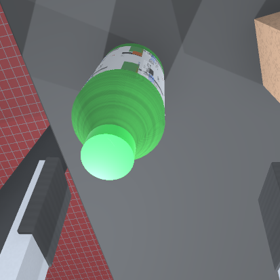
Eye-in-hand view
Going 30 mm along the direction the fingers point: short of the bottle located at <120, 111> still? Answer: Yes
Sideways move to line up with the bottle located at <120, 111>, please. Give it in mm. A rough figure will do. Answer: left: 29
